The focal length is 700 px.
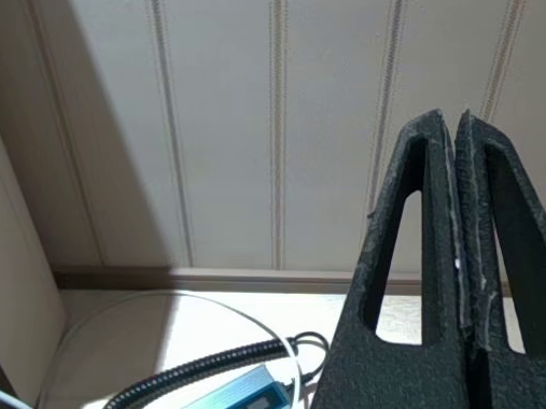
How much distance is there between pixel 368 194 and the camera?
83.1 cm

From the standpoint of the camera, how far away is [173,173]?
0.861 metres

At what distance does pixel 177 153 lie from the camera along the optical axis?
0.835 metres

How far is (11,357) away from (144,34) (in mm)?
378

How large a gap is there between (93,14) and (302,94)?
0.717ft

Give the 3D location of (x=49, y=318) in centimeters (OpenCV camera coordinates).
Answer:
(-27.2, 13.8, 92.8)

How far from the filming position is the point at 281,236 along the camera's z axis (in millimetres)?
926

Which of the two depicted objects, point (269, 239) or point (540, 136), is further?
point (269, 239)

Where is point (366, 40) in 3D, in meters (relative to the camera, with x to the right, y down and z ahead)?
(0.092, -0.162, 0.672)

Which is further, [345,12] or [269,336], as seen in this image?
[269,336]

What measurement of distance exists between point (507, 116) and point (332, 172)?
0.717ft

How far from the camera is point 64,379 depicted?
0.923 meters

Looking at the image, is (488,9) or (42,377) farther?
(42,377)

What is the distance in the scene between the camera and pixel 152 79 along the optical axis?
29.73 inches

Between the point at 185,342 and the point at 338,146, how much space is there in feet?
1.135

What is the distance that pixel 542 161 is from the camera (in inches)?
29.32

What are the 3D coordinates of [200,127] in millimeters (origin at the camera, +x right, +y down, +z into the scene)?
(-78, -88, 800)

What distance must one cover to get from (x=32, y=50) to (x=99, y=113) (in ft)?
0.313

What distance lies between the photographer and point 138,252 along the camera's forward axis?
983 mm

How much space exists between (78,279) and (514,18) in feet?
2.250

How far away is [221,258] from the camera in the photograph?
97.4 cm
